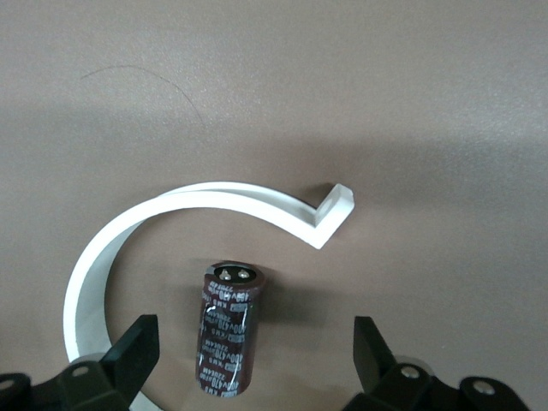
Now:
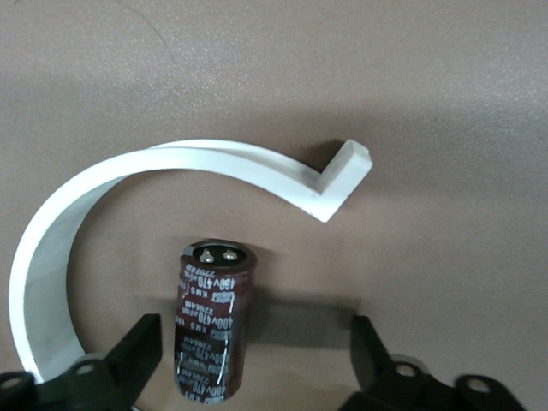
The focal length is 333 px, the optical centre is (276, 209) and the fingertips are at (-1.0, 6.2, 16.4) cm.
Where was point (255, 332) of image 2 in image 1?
[263, 338]
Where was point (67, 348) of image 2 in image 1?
[102, 349]
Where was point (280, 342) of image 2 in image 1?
[283, 347]
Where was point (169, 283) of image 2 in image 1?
[192, 297]
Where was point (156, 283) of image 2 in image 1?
[180, 297]
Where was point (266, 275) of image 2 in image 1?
[273, 290]
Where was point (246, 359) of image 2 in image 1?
[255, 360]
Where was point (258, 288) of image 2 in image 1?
[266, 300]
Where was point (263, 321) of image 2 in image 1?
[269, 329]
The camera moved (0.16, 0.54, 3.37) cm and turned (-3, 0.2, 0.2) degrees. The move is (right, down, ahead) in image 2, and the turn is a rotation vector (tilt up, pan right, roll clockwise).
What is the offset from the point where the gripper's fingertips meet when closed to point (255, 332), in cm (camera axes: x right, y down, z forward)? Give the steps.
Same point in image 1: (263, 338)
Lens distortion: small, but the shift is too small to rely on once the turn is undone
Depth: about 15.5 cm
Right of the camera = (x - centre x) * depth / focal length = (255 - 276) * 15.5 / 333 = -1.0 cm
Down from the camera = (y - centre y) * depth / focal length = (332 - 209) * 15.5 / 333 = 5.7 cm
Offset = (right, down, depth) - fingertips = (-1.0, 5.7, 15.5) - (-1.0, 6.2, 16.4) = (0.0, -0.5, -0.9) cm
Between the fingers? yes
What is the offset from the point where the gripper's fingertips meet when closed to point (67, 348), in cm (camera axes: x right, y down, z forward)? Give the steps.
Same point in image 1: (102, 349)
Lens distortion: small
Corrected for the turn = (102, 349) rotated by (3, -0.2, -0.2) degrees = (105, 330)
Shift in x = 105 - 67 = 38 px
Pixels from centre = 105 - 276 = -171 px
Depth = (focal length * move right - pixels from centre * move ahead) / shift = (333 * 0.16 - (-171) * 3.37) / 38 = (53.28 - (-576.27)) / 38 = 629.55 / 38 = 16.6 cm
Right of the camera: about -10.6 cm
Down from the camera: about 7.0 cm
Offset = (right, down, depth) - fingertips = (-10.6, 7.0, 16.6) - (-1.0, 6.2, 16.4) = (-9.6, 0.8, 0.2) cm
Between the fingers? no
